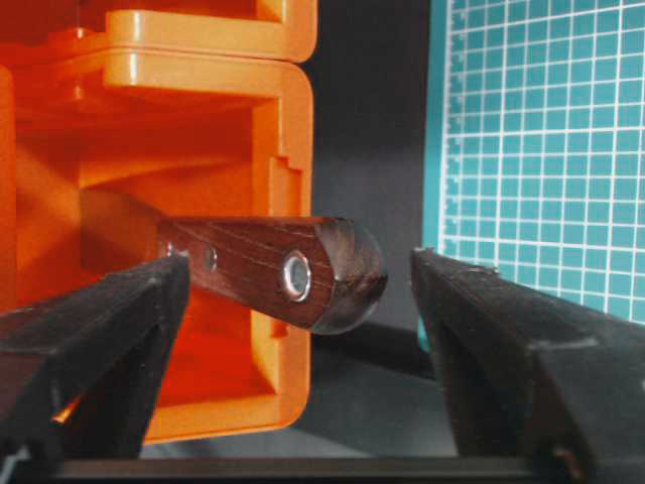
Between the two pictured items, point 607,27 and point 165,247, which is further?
point 607,27

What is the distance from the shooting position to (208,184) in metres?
0.245

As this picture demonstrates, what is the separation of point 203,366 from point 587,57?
0.205 m

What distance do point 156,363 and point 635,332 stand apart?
0.094 meters

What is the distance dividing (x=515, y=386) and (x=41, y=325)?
0.075 metres

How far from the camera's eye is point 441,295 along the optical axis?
0.458 ft

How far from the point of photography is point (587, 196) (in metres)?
0.275

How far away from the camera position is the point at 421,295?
0.511 feet

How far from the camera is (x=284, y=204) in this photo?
190mm

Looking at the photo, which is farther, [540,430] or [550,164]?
[550,164]

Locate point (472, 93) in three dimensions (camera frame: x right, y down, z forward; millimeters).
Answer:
(78, -70, 309)

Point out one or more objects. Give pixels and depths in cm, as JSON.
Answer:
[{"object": "bin", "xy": [292, 152], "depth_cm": 18.6}]

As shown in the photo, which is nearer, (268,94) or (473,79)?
(268,94)

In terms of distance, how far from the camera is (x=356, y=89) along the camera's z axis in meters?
0.354

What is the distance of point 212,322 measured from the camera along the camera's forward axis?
24.4cm

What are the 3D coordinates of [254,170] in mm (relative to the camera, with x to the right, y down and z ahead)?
(-17, -20, 193)

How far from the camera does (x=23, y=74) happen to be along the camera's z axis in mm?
206

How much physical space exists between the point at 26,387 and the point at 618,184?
250 millimetres
